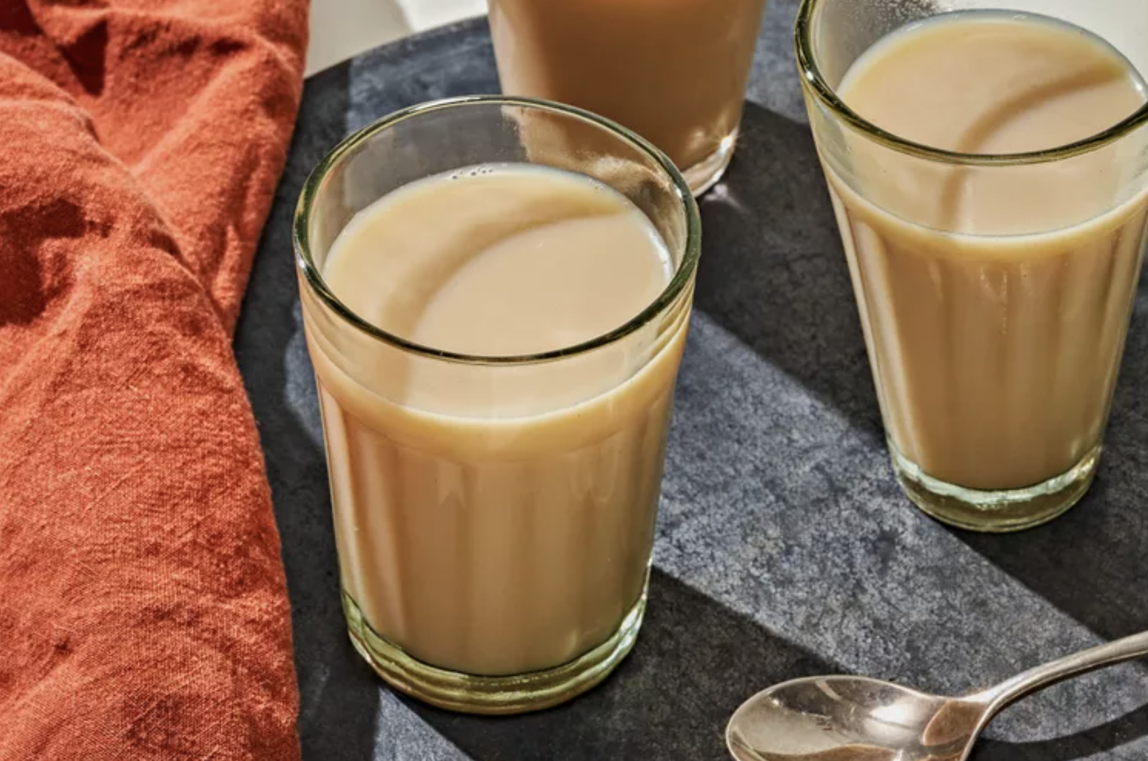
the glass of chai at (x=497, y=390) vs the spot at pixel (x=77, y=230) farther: the spot at pixel (x=77, y=230)
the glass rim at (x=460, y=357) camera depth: 438 mm
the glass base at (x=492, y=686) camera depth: 499 mm
